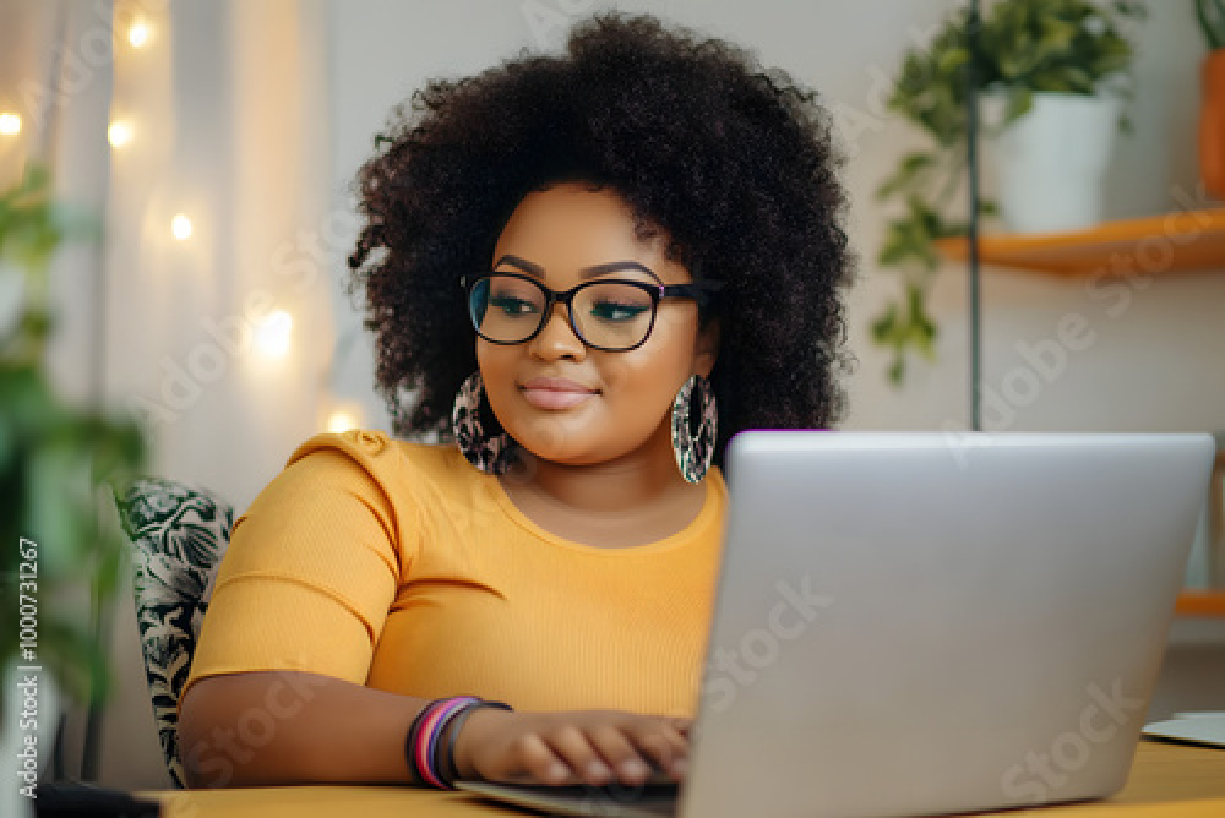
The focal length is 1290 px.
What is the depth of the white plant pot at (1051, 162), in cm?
194.2
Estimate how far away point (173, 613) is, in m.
1.292
